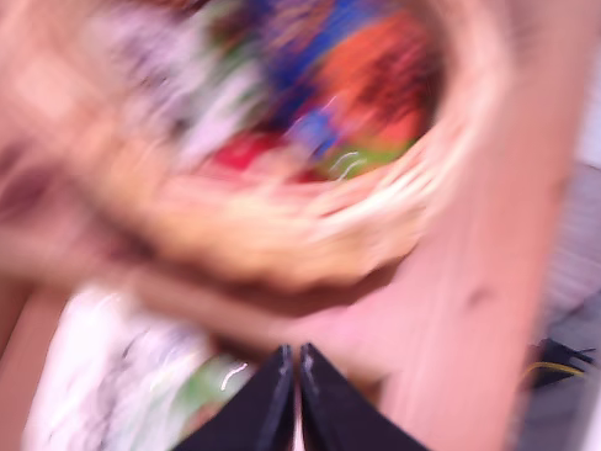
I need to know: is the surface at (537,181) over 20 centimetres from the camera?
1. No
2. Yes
2

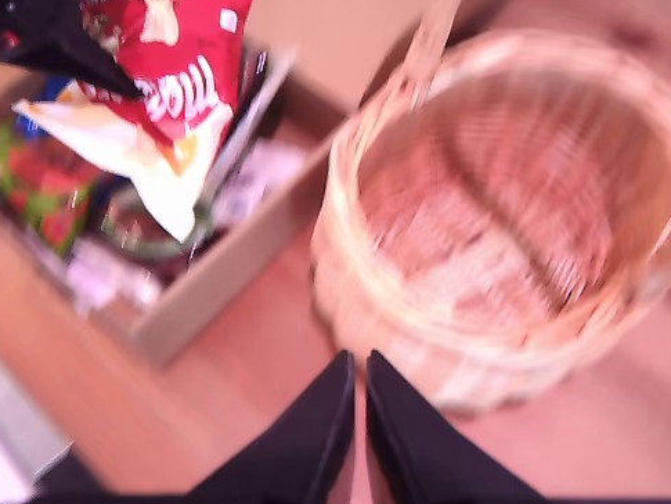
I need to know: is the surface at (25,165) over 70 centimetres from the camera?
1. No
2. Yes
1

